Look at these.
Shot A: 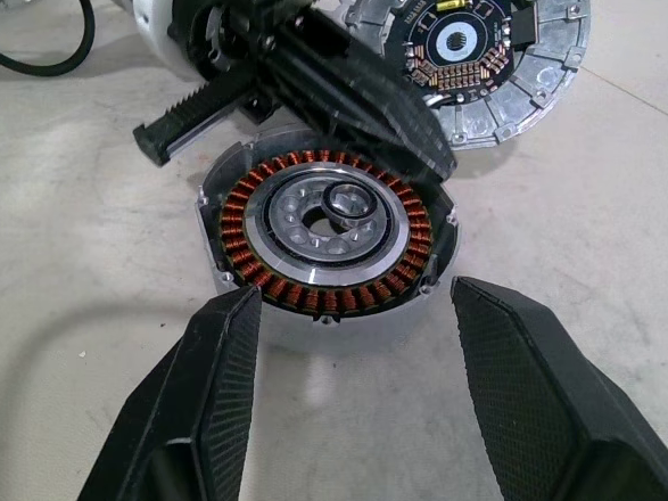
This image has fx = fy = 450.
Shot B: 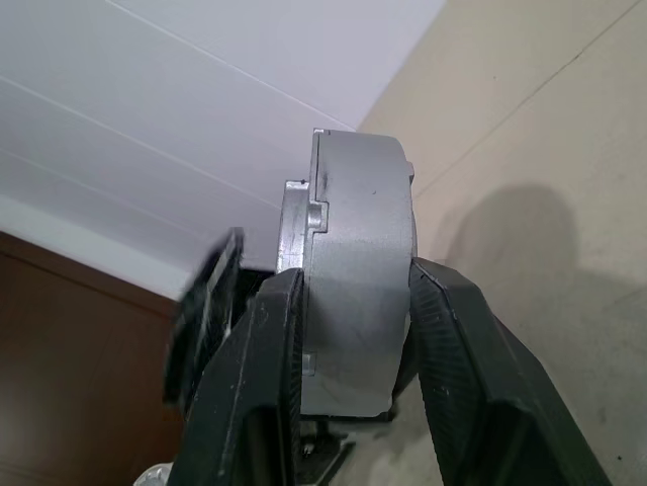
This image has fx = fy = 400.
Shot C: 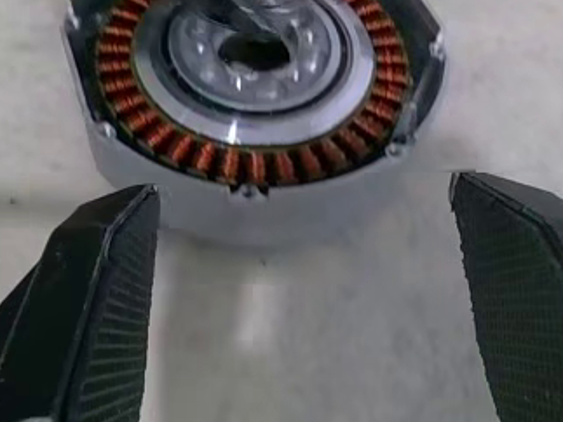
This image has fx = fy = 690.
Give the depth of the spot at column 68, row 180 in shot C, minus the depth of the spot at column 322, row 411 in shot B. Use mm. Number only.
29

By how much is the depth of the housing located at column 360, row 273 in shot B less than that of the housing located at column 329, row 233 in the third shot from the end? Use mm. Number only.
47

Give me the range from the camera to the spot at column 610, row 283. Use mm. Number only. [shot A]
161

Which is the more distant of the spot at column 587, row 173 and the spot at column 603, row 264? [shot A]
spot at column 587, row 173

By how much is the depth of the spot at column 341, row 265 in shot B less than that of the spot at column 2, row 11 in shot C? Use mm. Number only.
71

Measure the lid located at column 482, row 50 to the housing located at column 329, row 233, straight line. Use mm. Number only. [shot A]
77

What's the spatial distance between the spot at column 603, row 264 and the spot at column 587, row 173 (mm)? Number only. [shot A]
51

